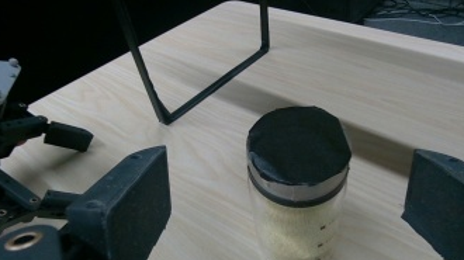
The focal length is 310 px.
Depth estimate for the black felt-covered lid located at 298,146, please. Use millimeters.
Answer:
Around 154 mm.
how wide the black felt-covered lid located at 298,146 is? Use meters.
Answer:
Around 0.05 m.
